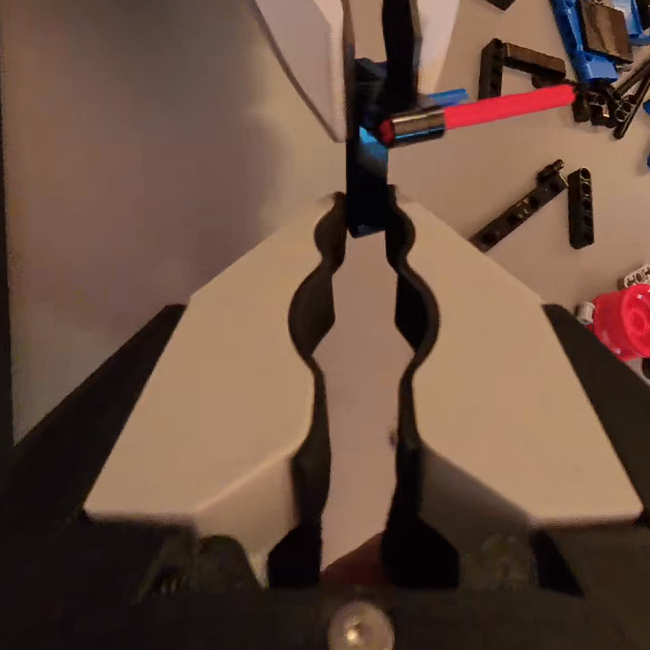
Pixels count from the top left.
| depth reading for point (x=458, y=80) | 24 centimeters |
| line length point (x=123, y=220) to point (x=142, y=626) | 15 centimeters |
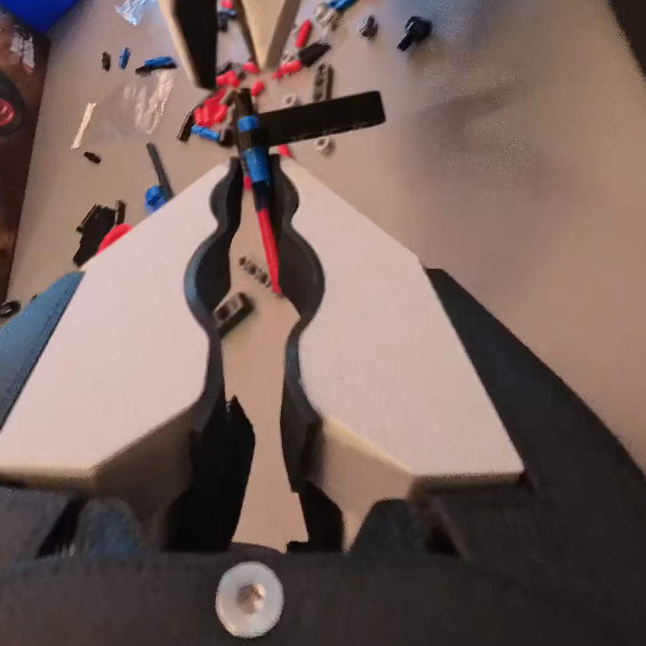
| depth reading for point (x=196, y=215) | 10 centimeters |
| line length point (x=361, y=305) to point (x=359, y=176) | 14 centimeters |
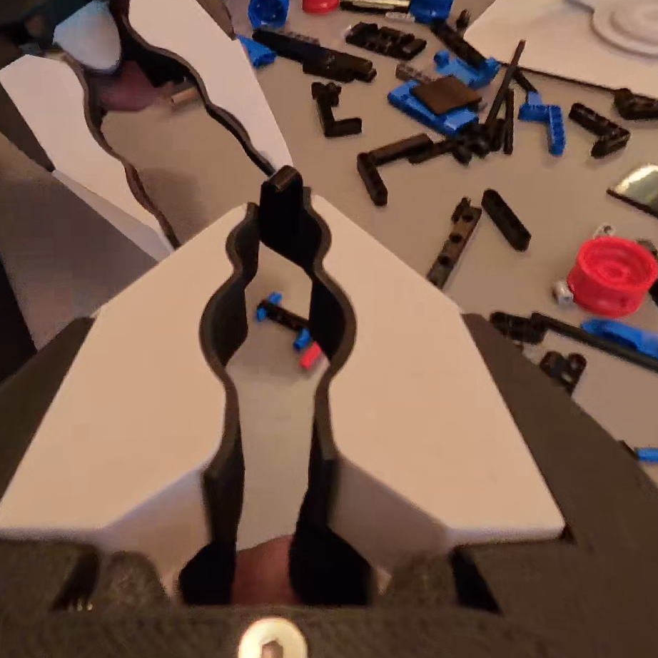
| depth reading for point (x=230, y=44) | 20 centimeters |
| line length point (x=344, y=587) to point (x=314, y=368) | 9 centimeters |
